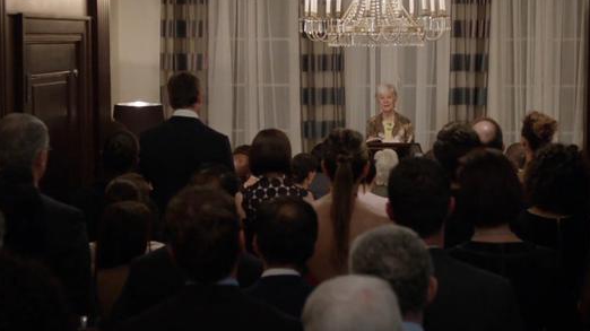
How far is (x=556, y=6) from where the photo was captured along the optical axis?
35.1 ft

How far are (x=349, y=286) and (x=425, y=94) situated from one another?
347 inches

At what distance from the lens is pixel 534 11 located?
423 inches

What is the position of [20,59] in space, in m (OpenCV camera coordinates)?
(-1.17, -0.45, 5.48)

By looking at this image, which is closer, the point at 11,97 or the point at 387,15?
the point at 11,97

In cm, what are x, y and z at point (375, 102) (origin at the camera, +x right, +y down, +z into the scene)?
(70, -55, 1110)

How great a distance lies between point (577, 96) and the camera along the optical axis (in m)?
10.8

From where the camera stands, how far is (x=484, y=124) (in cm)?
732

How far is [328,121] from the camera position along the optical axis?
438 inches

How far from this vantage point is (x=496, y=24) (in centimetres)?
1083

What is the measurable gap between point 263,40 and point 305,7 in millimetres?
1820

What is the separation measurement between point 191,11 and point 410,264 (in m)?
8.44

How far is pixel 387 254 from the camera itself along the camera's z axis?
278 cm

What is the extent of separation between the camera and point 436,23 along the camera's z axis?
1010cm

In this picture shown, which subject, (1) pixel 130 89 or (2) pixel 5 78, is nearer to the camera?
(2) pixel 5 78

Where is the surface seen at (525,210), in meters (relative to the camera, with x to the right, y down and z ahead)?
(0.86, 0.17, 4.74)

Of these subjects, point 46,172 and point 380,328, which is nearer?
point 380,328

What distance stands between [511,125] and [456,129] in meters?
5.61

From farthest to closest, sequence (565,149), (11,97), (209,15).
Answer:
(209,15) → (11,97) → (565,149)

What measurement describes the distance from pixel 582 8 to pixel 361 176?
6.31 m

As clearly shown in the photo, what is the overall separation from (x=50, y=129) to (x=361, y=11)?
3.83 m

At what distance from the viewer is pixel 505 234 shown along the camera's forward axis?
12.7ft

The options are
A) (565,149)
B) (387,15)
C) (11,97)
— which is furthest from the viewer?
(387,15)
